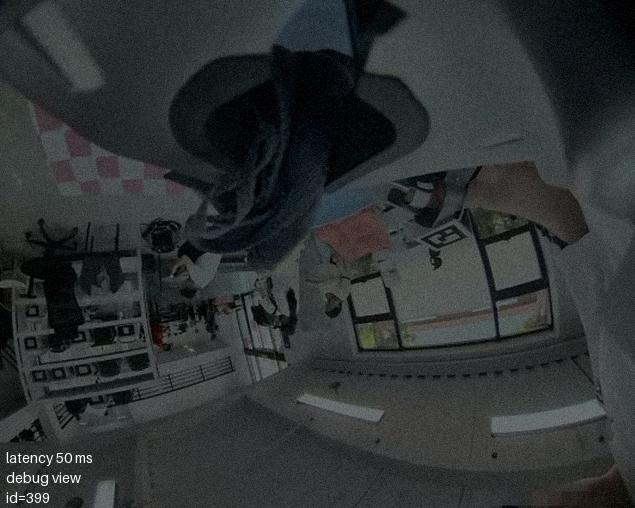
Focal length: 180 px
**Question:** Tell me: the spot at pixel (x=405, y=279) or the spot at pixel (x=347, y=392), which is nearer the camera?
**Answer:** the spot at pixel (x=347, y=392)

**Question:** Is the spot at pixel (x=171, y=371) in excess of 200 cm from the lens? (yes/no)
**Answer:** yes

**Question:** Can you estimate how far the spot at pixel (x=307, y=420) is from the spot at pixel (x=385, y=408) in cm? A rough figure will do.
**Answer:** approximately 114 cm

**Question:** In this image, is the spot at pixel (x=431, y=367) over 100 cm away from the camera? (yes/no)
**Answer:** yes

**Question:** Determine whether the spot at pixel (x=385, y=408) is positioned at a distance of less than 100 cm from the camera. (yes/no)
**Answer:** no

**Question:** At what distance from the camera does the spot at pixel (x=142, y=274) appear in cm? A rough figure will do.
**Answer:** approximately 202 cm

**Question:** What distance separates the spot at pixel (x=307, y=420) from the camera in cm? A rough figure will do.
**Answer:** approximately 198 cm

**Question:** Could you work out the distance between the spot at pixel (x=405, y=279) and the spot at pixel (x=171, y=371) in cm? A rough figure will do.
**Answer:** approximately 820 cm

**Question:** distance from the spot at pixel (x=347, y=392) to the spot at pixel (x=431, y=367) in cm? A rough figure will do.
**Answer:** approximately 150 cm

